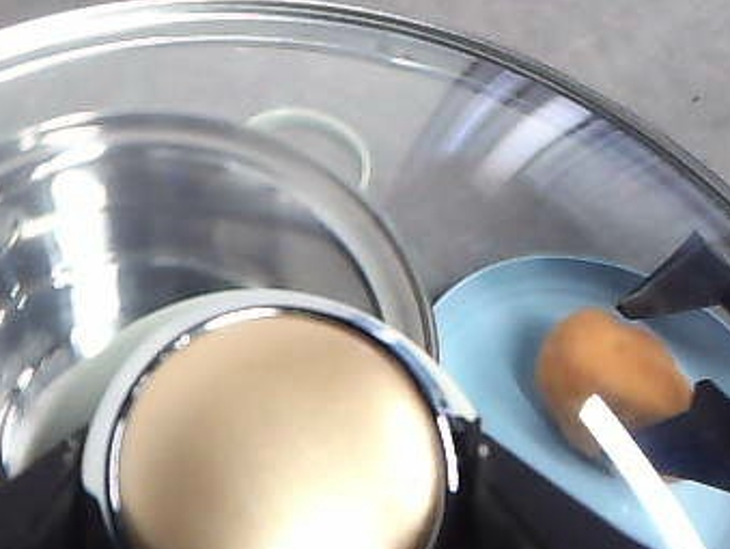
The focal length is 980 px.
distance from camera to the point at column 489, row 479 (m) = 0.112
measured depth of the round knob located at column 278, row 476 (m) = 0.105
distance camera to the point at column 80, row 330 (m) = 0.187
